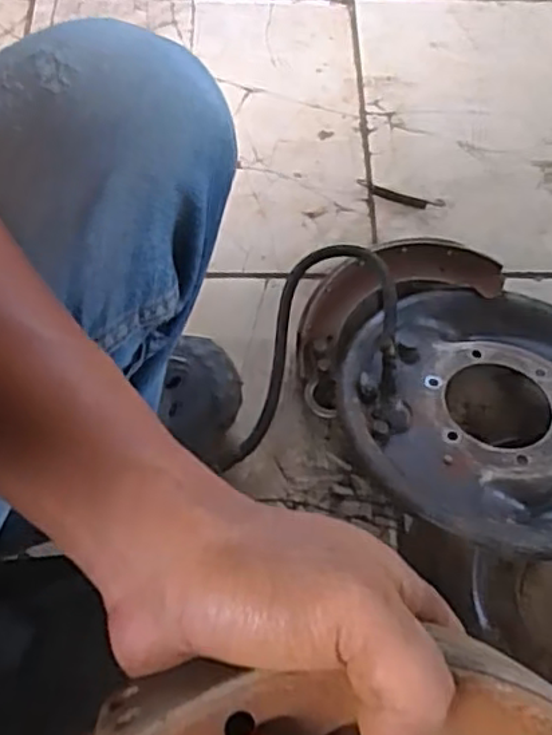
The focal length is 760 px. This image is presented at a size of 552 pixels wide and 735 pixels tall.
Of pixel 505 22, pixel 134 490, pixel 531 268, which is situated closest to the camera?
pixel 134 490

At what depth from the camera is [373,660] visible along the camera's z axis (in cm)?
21.6

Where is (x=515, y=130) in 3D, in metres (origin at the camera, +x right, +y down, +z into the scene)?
(0.272, -0.270, 0.846)

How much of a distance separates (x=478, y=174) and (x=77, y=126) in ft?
2.045

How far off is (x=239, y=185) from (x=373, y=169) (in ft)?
0.495

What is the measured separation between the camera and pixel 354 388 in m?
0.681

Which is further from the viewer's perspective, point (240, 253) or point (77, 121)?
point (240, 253)

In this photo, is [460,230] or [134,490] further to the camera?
[460,230]

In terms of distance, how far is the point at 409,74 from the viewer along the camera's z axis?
2.868 feet

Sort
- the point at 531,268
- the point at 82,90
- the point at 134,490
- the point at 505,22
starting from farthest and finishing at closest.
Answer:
the point at 505,22 > the point at 531,268 > the point at 82,90 > the point at 134,490

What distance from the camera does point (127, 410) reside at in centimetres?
25.5

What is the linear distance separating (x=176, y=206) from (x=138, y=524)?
15.0 cm

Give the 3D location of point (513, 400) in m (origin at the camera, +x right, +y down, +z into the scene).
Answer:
(0.225, 0.029, 0.741)

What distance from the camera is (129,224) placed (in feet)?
1.062

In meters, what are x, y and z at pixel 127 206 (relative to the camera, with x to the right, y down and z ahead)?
(-0.063, -0.069, 0.319)

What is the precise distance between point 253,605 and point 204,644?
0.074ft

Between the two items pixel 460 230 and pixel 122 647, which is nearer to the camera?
pixel 122 647

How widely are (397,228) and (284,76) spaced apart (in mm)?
251

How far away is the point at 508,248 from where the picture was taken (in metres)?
0.803

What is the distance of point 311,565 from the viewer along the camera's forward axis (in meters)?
0.222

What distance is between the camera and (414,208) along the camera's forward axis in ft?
2.658

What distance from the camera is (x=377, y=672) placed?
0.216 metres

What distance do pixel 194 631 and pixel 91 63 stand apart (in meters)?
0.220
